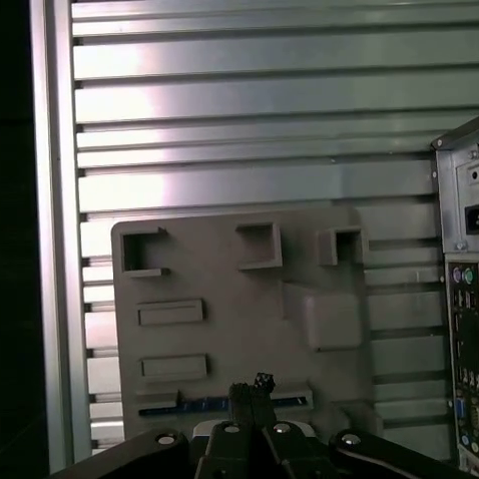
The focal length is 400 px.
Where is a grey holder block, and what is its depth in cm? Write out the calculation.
Pixel: (327, 316)
Edges: (322, 291), (322, 350)
Size in the image = 350 - 291 = 59 px
True size ≈ 3.0 cm
Depth = focal length × true size / size in the image = 400 × 3.0 / 59 = 20.3 cm
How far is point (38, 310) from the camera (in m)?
1.139
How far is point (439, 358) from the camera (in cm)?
35.2
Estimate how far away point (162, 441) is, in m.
0.109
